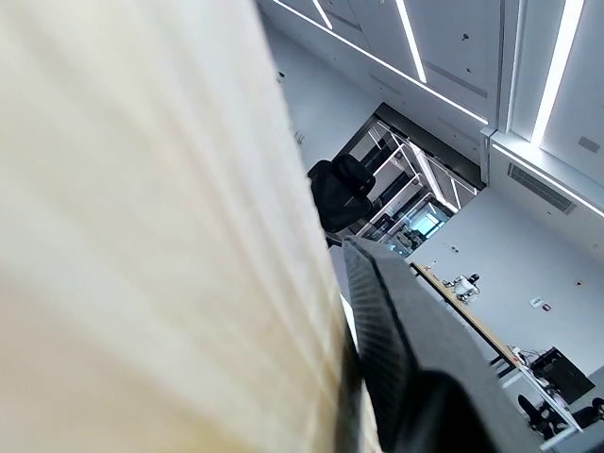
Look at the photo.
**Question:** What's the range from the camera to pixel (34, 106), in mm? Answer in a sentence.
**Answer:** Pixel (34, 106) is at a depth of 43 mm.

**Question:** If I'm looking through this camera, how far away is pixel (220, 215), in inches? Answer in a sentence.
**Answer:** From the lens, pixel (220, 215) is about 2.0 in away.

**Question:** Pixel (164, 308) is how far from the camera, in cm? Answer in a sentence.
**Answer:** The estimated depth of pixel (164, 308) from the camera is 4.8 cm.

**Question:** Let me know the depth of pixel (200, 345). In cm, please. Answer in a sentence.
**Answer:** From the viewpoint of this photo, pixel (200, 345) is 5.1 cm away.

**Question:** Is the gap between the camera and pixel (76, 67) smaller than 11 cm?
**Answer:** Yes.

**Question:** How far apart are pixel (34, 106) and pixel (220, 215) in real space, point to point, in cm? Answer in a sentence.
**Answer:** The distance of pixel (34, 106) from pixel (220, 215) is about 3.2 cm.

